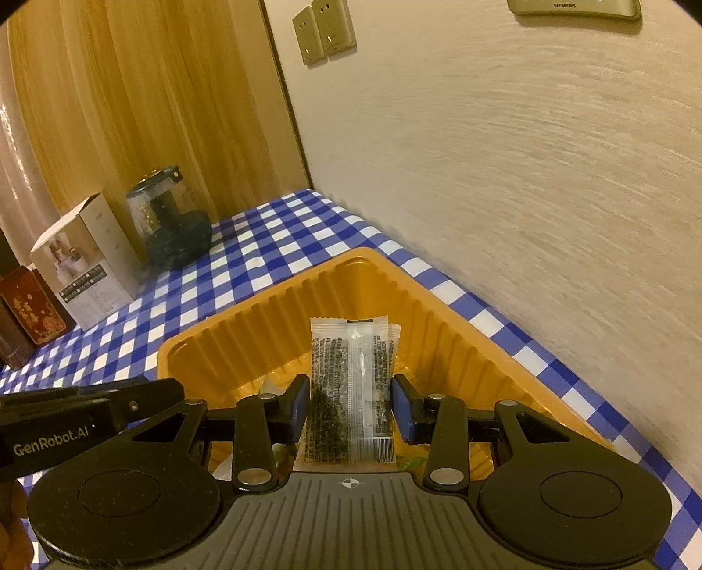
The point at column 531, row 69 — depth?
Around 139 millimeters.
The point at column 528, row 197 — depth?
Around 202 millimeters.
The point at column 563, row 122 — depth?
Around 143 millimeters.
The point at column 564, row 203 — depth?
Around 174 millimeters.
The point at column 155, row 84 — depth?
Around 422 millimeters.
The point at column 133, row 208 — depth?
Around 439 millimeters.
